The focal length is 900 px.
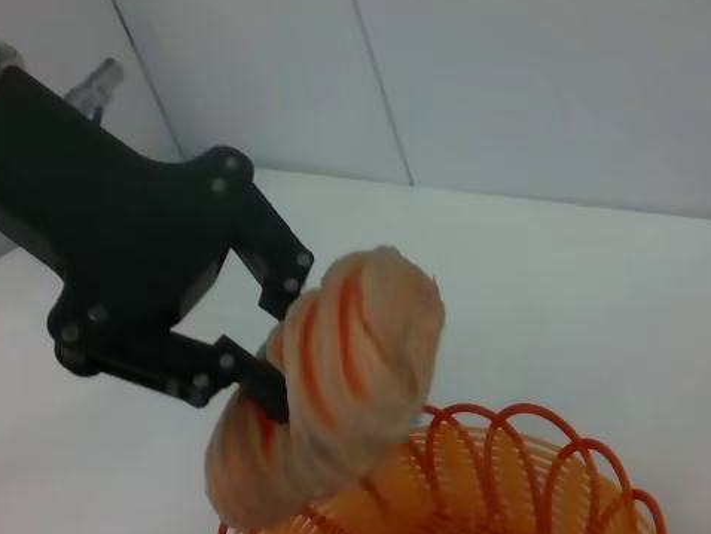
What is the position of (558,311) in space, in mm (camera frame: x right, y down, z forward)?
(110, 24, 488)

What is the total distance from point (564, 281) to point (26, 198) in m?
0.34

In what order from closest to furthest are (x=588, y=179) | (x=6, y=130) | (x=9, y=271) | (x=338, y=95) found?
(x=6, y=130) < (x=588, y=179) < (x=338, y=95) < (x=9, y=271)

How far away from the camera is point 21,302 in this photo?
2.549 ft

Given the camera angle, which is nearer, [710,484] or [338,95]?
[710,484]

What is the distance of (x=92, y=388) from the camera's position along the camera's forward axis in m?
0.59

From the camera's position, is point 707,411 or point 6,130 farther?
point 707,411

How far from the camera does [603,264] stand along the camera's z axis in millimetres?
514

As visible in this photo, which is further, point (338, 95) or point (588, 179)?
point (338, 95)

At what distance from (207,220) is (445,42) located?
0.36 meters

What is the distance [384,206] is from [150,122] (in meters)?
0.40

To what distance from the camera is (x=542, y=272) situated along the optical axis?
528 mm

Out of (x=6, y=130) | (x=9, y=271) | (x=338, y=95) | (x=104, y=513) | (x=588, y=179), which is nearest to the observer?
(x=6, y=130)

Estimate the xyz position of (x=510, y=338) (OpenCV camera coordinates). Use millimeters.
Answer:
(83, 38, 482)

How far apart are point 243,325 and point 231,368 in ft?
1.11

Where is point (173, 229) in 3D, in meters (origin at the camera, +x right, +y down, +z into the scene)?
(-0.053, -0.011, 0.262)

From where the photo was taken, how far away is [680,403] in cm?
39.7

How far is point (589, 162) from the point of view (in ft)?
1.82

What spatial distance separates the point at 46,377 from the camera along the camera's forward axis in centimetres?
63.2

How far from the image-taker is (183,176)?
0.878 ft

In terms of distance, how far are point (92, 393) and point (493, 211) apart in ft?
0.96

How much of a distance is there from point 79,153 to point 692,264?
1.131ft

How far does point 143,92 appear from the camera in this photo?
0.97 metres
